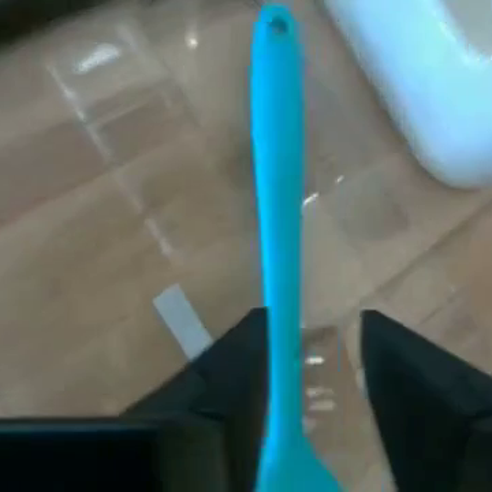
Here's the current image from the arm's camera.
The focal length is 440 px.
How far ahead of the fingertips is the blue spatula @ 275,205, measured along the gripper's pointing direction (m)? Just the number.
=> 0.046
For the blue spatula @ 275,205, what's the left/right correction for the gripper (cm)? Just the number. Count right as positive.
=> -1.0
